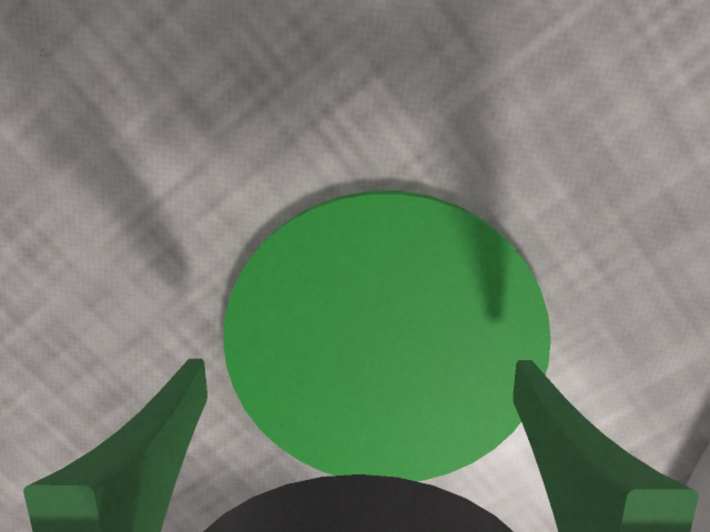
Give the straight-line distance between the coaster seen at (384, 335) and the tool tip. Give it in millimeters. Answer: Something like 21 millimeters.
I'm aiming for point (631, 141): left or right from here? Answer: From what I can see, right.
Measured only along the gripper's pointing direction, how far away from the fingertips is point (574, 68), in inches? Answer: 0.8 inches from the fingertips.
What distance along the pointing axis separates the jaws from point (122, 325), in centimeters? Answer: I'd say 2.6 centimeters.
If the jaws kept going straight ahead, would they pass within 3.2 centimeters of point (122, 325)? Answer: nope
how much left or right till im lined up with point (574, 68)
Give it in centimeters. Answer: Around 5.3 centimeters to the right.
